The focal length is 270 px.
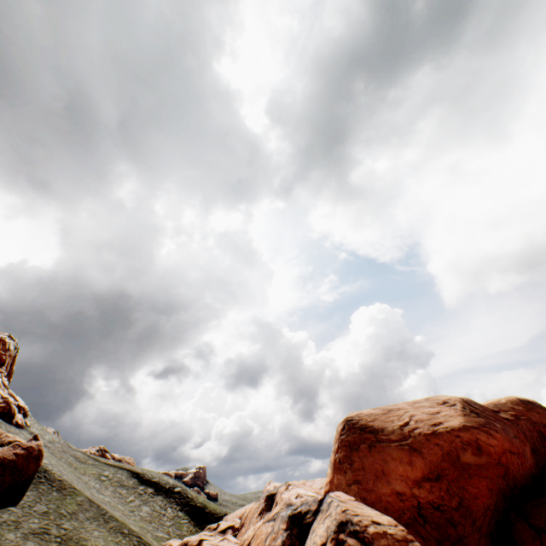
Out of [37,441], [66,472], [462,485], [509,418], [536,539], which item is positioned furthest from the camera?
[66,472]

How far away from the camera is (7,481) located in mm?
25094

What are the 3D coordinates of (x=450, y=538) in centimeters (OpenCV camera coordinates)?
(896, 1345, 1382)

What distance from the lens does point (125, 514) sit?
120 ft

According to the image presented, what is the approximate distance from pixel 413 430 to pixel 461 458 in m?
2.55

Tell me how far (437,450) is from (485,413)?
7.46 meters

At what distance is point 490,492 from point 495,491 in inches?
16.2

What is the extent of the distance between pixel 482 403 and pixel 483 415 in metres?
7.60

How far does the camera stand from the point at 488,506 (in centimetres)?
1448

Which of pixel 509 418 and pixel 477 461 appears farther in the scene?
pixel 509 418

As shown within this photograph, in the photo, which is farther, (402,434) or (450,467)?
(402,434)

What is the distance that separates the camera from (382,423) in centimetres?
1802

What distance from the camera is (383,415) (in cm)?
1898

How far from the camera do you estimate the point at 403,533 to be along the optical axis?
12.8 meters

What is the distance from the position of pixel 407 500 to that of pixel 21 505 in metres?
32.1

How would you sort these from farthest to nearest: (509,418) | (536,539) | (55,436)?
1. (55,436)
2. (509,418)
3. (536,539)

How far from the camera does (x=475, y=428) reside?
15961 mm

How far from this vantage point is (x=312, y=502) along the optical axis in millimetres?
15750

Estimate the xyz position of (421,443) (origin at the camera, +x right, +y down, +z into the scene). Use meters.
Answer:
(8.64, 9.88, 15.85)

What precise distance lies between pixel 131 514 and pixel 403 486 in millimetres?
41432

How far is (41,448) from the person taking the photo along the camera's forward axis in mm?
29328

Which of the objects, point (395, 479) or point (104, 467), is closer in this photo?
point (395, 479)

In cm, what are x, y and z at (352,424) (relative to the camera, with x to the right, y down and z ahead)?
(545, 1035, 1866)
